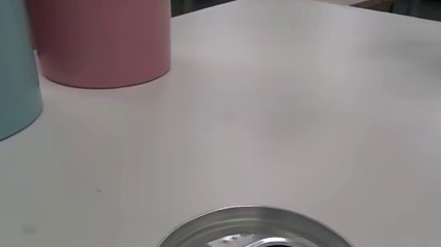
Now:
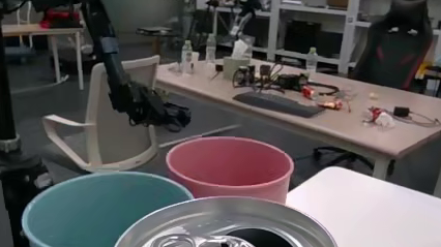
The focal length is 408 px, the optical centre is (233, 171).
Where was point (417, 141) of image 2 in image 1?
out of view
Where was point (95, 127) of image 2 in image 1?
hidden
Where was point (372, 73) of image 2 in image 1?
out of view
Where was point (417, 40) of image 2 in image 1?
out of view
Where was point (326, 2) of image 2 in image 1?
out of view
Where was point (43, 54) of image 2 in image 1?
out of view
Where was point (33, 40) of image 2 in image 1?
out of view
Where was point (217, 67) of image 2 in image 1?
out of view
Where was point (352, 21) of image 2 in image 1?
out of view
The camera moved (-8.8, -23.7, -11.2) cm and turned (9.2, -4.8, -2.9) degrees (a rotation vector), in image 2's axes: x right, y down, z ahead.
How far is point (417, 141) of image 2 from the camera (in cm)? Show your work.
Same point in image 1: out of view, so can't triangulate
Estimated depth ≈ 161.4 cm
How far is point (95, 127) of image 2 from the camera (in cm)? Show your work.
Same point in image 1: hidden, so can't triangulate
Estimated depth ≈ 189.1 cm
